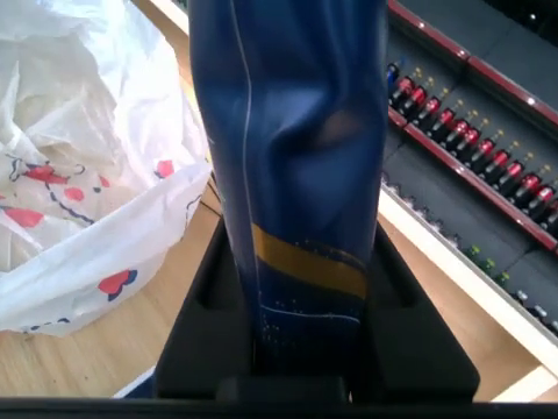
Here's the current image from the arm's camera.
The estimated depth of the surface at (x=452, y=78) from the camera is 69 in.
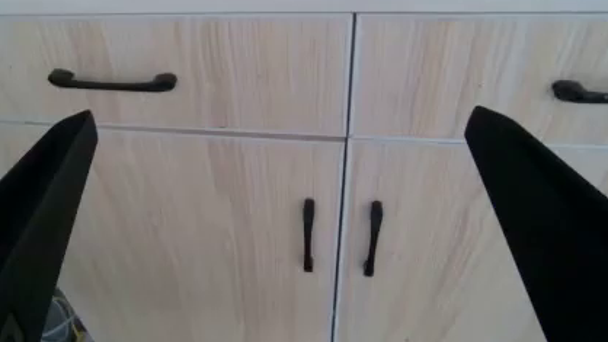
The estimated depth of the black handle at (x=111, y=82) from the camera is 17 in.
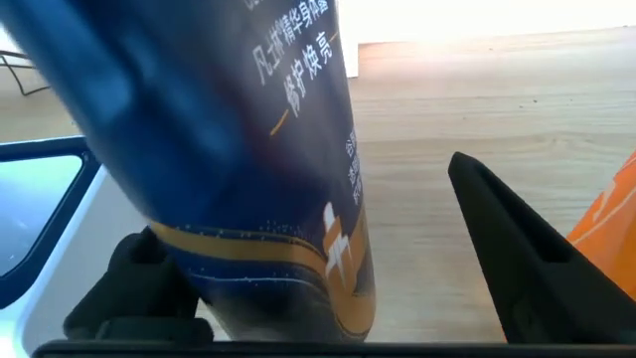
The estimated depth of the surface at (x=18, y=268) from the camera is 4 in.
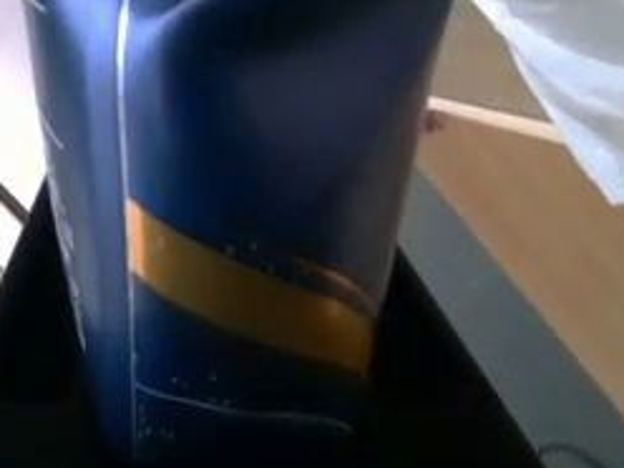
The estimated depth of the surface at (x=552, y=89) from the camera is 16 in.
